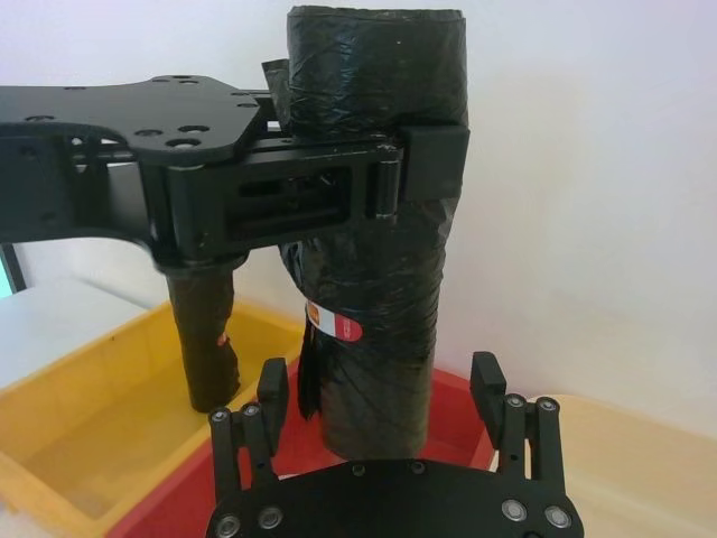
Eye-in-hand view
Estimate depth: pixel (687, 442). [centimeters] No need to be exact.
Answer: Maybe 33 centimeters.
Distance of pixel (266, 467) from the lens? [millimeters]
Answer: It's about 110 millimeters away.
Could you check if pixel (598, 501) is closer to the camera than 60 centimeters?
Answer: yes
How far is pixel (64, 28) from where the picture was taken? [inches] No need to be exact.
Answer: Pixel (64, 28) sits about 21 inches away.
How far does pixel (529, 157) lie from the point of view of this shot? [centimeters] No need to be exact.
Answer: The depth is 33 centimeters.
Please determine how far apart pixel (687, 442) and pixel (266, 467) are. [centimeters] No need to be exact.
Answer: The distance is about 36 centimeters.
